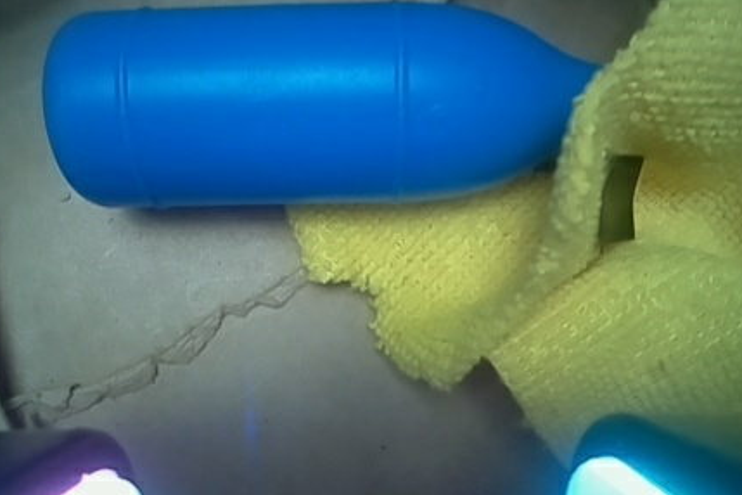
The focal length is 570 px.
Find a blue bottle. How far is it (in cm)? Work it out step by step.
Pixel: (371, 102)
Endpoints: (318, 5), (322, 201)
Size in pixels = √((322 - 318)² + (201 - 5)²) = 196 px
True size ≈ 3.1 cm
Depth = focal length · true size / size in pixels = 570 · 3.1 / 196 = 9.0 cm
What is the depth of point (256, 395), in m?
0.115
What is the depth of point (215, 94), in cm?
8.5
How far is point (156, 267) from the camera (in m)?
0.117
